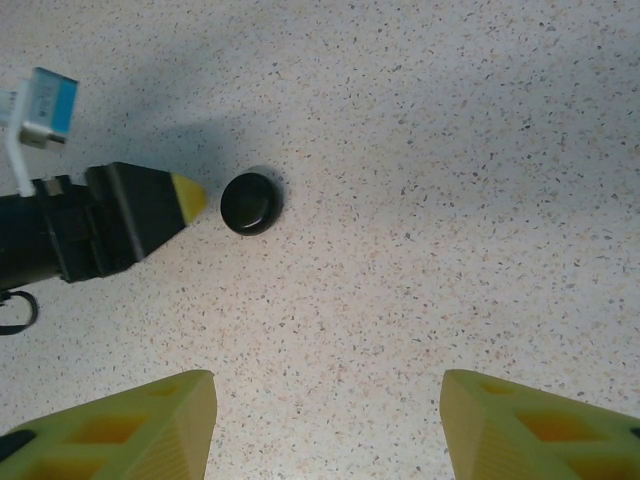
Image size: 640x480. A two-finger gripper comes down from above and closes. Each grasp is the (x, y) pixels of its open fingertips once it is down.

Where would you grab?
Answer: [[234, 246], [275, 167]]

